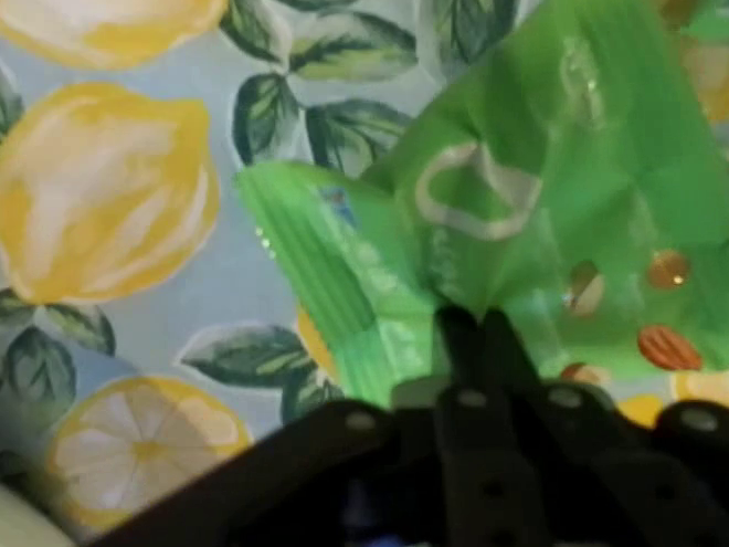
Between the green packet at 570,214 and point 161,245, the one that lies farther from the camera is point 161,245.
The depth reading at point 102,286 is 27.0 cm.
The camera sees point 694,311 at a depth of 16.9 cm.
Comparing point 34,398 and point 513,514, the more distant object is point 34,398.
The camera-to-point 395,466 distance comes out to 12.1 cm.
